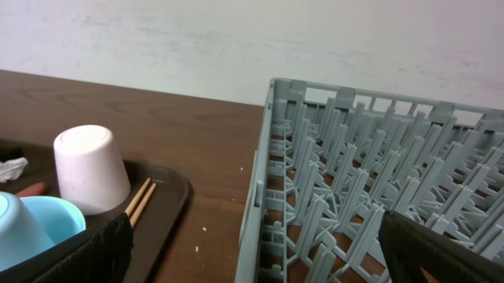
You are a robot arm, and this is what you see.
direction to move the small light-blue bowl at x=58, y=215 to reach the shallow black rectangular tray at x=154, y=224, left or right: right
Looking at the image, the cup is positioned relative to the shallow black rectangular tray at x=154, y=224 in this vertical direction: up.
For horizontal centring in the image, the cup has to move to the right.
